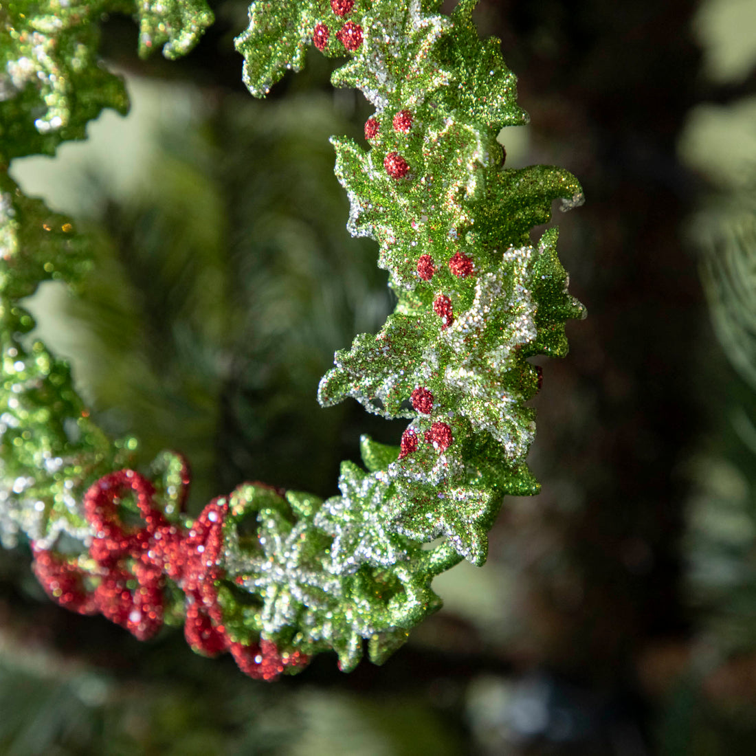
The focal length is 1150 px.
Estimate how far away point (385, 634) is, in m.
0.12
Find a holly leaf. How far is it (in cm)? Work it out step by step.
Pixel: (551, 299)
Endpoints: (550, 228), (552, 355)
Apparent span = sqrt((552 - 550)**2 + (355 - 228)**2) = 127 px
Real span ~ 1.2 cm
Depth = focal length * real span / apparent span = 1150 * 1.2 / 127 = 10.9 cm
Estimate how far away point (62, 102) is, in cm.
13.1
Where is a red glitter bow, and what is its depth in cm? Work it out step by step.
Pixel: (148, 574)
Endpoints: (84, 508), (304, 664)
Apparent span = sqrt((304 - 84)**2 + (664 - 508)**2) = 270 px
Real span ~ 3.2 cm
Depth = focal length * real span / apparent span = 1150 * 3.2 / 270 = 13.6 cm
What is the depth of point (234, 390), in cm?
17.8
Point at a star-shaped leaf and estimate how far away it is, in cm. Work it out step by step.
Pixel: (361, 522)
Endpoints: (352, 462), (367, 563)
Apparent span = sqrt((367 - 352)**2 + (563 - 462)**2) = 102 px
Real span ~ 1.1 cm
Depth = focal length * real span / apparent span = 1150 * 1.1 / 102 = 12.4 cm
